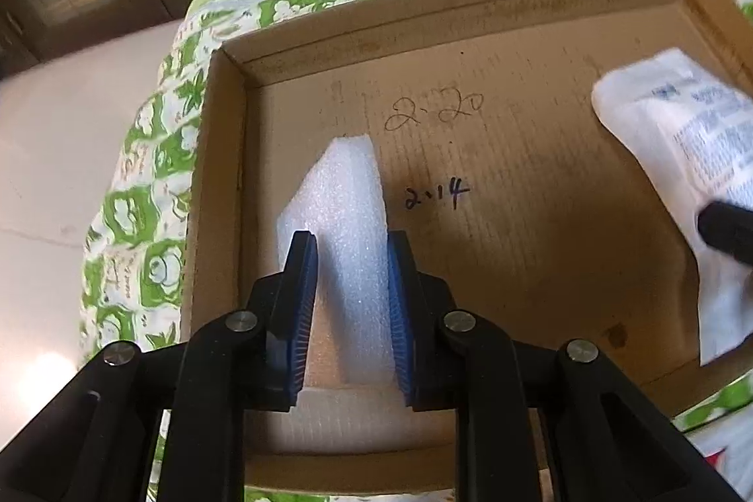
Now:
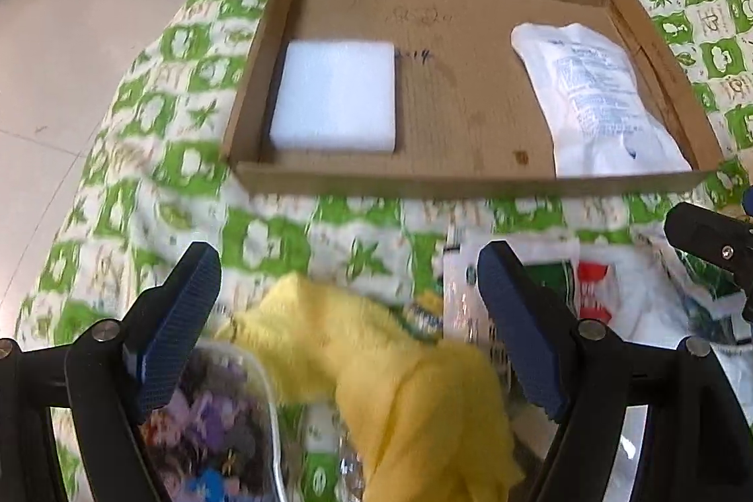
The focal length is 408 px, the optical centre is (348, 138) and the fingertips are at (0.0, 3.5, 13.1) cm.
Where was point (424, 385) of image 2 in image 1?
out of view
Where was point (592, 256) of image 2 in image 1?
[705, 449]
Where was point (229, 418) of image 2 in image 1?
out of view
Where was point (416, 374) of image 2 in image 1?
out of view
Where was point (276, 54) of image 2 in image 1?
[236, 223]
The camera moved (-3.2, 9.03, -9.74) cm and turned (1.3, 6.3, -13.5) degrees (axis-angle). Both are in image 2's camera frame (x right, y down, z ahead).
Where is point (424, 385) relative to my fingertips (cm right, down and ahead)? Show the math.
Match in image 1: out of view, so can't triangulate
Depth: about 11.2 cm
Right of the camera: about 2.5 cm
Down from the camera: about 7.9 cm
From the fingertips = (right, down, depth) - fingertips = (2.5, 7.9, 11.2) - (0.0, 3.5, 13.1) = (2.5, 4.4, -1.9) cm
Between the fingers? no
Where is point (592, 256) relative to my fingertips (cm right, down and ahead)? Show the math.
Match in image 1: (705, 449)
Lens distortion: too large to triangulate
Depth: about 18.1 cm
Right of the camera: about 12.9 cm
Down from the camera: about 6.3 cm
From the fingertips = (right, down, depth) - fingertips = (12.9, 6.3, 18.1) - (0.0, 3.5, 13.1) = (12.9, 2.8, 5.0) cm
Between the fingers? no
